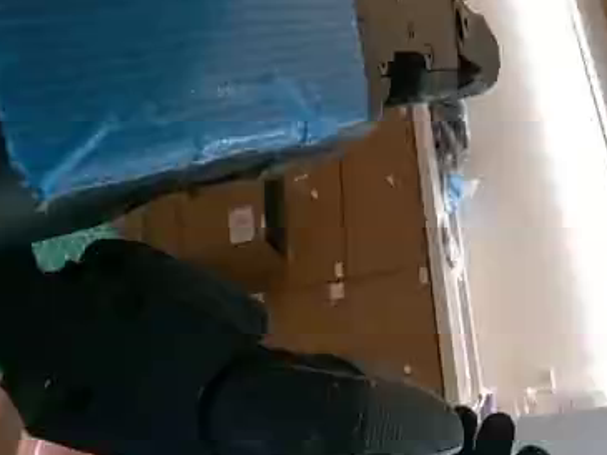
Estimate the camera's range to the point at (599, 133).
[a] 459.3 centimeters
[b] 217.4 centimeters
b
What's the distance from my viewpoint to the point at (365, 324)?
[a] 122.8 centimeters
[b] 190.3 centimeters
b
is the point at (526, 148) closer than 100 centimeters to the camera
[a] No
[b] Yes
a
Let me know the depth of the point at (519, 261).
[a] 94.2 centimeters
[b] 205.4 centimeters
b
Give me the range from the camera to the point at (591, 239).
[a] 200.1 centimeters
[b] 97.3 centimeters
a
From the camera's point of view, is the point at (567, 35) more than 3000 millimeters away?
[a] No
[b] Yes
a
